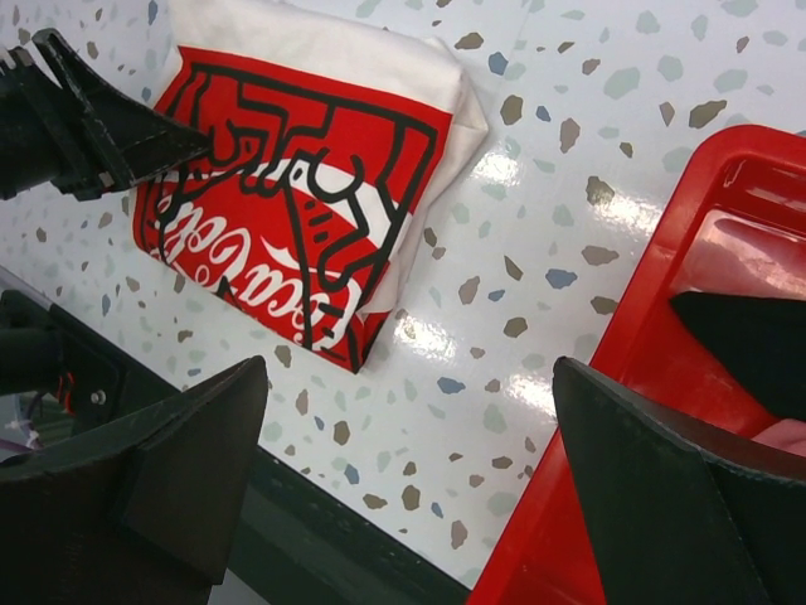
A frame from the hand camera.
lateral delta fingertips to the cloth @ [340, 122]
In m, please. Roughly is fine.
=> left: 0.05 m
How far ahead along the tool axis is the cloth @ [340, 122] from the TCP (m)? Roughly is fine.
=> around 0.23 m
Would a move to the left bring the gripper in line with the red tray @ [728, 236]? Yes or no?
=> no
How much more must the gripper move forward for its fingers to be level with the red tray (m)? Roughly is fine.
=> around 0.12 m
